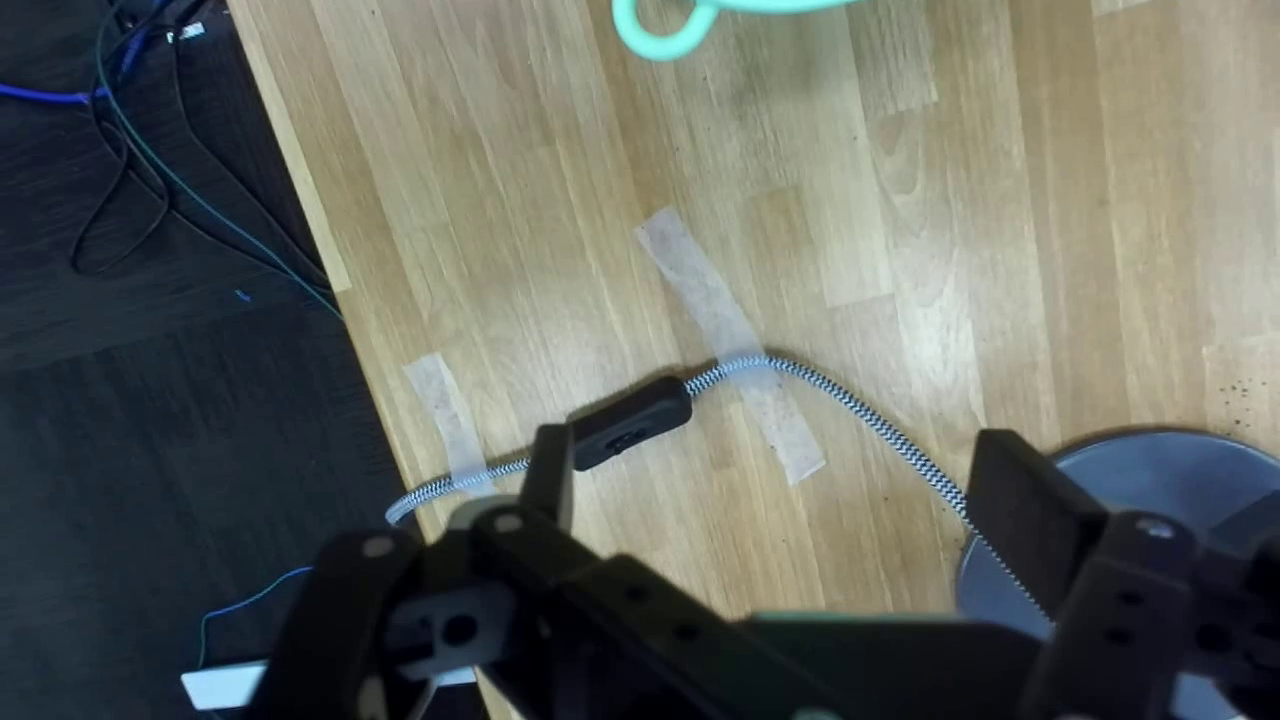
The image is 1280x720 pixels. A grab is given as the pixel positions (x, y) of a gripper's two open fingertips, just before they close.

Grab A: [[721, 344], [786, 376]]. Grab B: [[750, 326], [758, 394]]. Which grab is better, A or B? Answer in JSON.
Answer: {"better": "B", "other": "finger_hits_object"}

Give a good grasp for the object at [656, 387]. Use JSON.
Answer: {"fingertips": [[763, 389], [766, 328]]}

